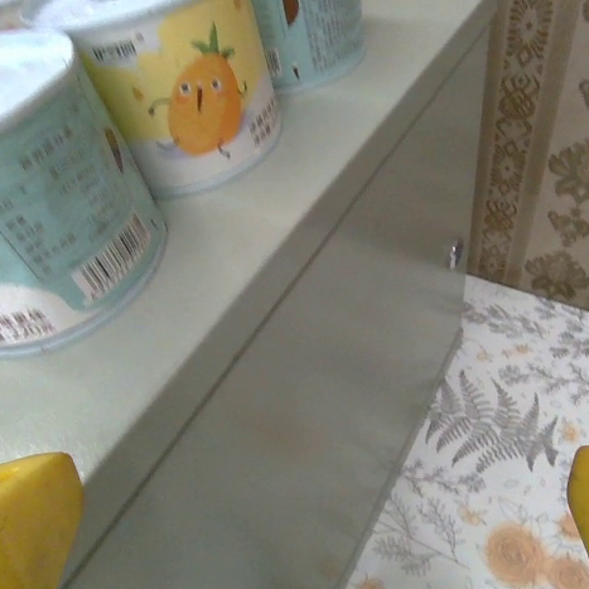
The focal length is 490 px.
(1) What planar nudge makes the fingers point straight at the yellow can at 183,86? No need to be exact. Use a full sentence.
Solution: The end effector points straight at the yellow can at 183,86 after shifting 4 centimetres left and 6 centimetres up.
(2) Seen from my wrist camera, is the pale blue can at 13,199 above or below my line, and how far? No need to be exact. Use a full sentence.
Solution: For the arm to point straight at the pale blue can at 13,199, its up/down shift in the gripper's own frame is 4 centimetres up.
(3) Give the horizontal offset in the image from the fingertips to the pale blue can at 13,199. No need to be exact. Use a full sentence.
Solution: The TCP must translate sideways to align with the pale blue can at 13,199, by 7 centimetres left.
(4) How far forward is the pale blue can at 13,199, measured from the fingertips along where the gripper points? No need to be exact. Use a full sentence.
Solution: To be level with the pale blue can at 13,199, the gripper must still advance 4 centimetres.
